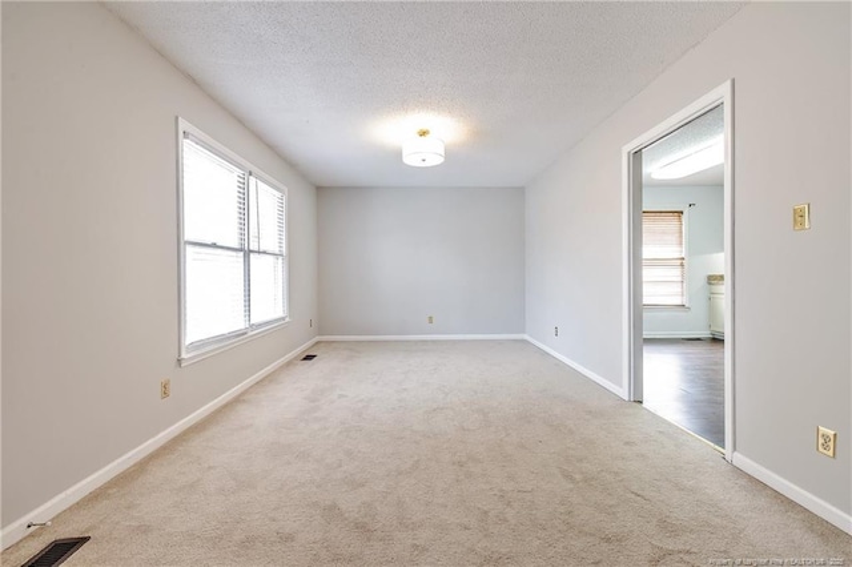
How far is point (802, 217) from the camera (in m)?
1.687
